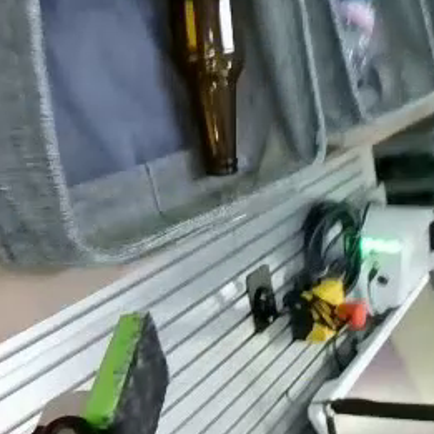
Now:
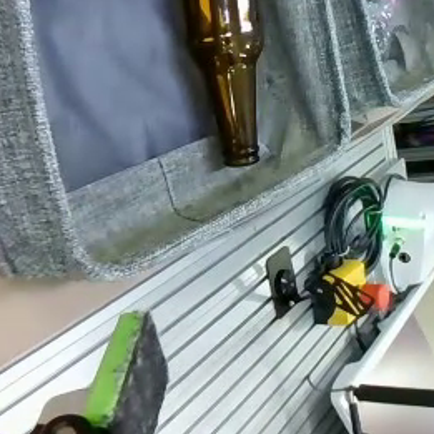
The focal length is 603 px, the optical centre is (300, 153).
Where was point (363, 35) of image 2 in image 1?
[339, 59]
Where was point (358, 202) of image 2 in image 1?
[337, 224]
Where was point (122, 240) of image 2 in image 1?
[111, 234]
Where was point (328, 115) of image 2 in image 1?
[305, 132]
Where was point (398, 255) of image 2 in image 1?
[376, 278]
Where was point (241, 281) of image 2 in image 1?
[222, 296]
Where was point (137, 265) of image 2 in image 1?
[125, 250]
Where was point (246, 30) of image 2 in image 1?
[229, 51]
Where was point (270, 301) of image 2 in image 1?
[249, 316]
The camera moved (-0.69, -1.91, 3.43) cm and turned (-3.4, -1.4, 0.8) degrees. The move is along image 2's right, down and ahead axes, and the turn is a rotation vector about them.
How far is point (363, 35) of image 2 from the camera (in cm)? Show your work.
In image 1: (339, 59)
Lens distortion: small
With the camera's turn undone = (339, 59) rotated by (3.4, 1.4, -0.8) degrees = (353, 21)
Shift in y = 21 - 35 = -14 px
Pixels from centre = 21 - 153 = -132 px
Depth = (focal length * move down - pixels from centre * move ahead) / shift = (603 * (-1.91) - (-132) * 3.43) / (-14) = (-1151.73 - (-452.76)) / (-14) = -698.97 / (-14) = 49.9 cm
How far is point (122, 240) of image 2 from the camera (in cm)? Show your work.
In image 1: (111, 234)
Lens distortion: too large to triangulate
Depth by eye ~ 33.5 cm
